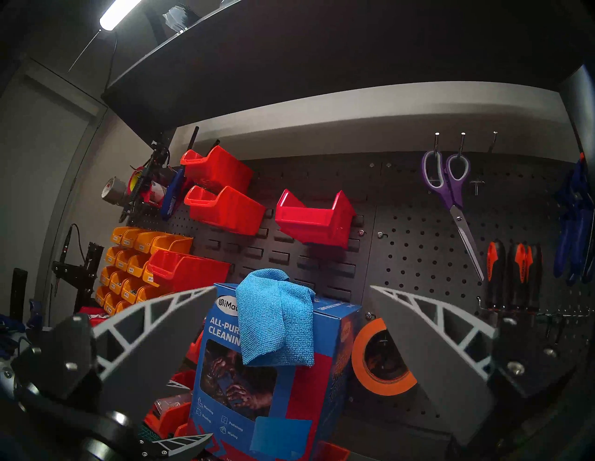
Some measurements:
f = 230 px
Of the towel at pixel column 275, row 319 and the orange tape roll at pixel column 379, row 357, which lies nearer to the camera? The towel.
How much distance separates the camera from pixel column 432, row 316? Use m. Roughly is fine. Approximately 0.07 m.
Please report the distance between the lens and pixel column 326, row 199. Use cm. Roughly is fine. Approximately 50 cm.
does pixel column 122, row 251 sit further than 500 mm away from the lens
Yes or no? Yes.
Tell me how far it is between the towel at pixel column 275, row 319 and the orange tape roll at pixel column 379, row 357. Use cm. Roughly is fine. Approximately 22 cm.
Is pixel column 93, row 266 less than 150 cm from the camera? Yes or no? Yes.
